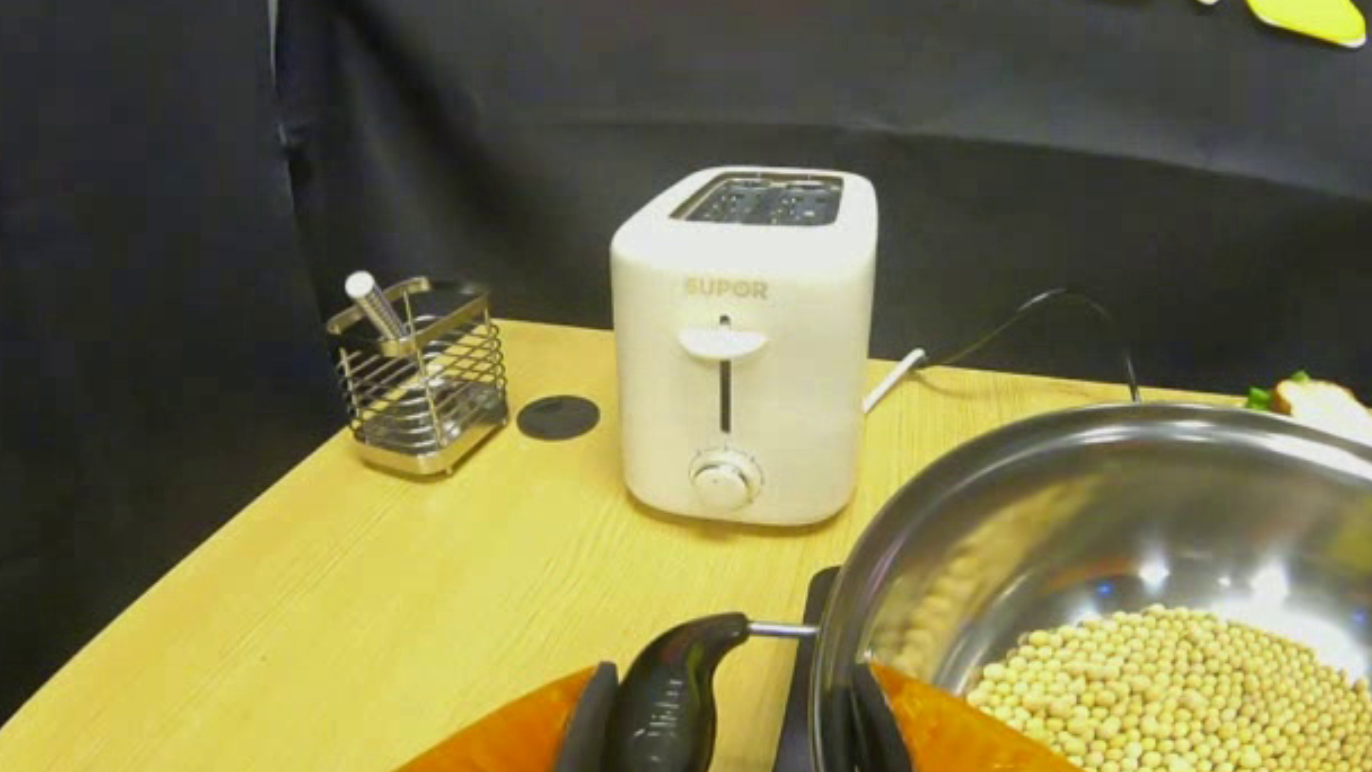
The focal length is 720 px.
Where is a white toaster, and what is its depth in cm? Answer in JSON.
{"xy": [745, 253], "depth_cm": 28.9}
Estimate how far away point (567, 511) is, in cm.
35.1
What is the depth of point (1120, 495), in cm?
22.4
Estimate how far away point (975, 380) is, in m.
0.539
